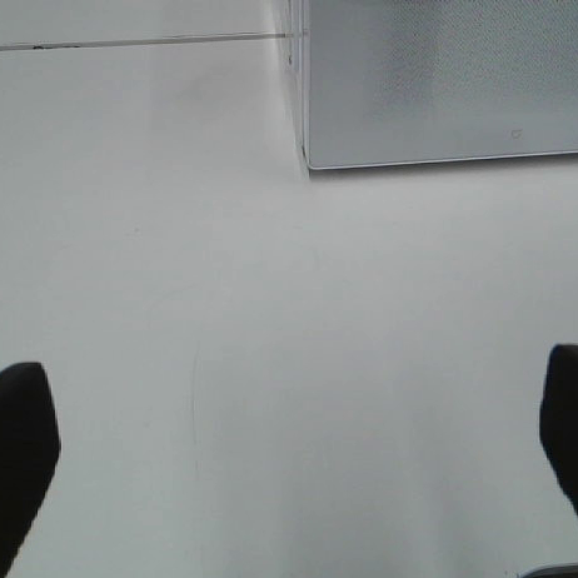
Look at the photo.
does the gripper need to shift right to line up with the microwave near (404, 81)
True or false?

True

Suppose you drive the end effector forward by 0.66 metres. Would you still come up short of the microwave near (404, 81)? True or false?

False

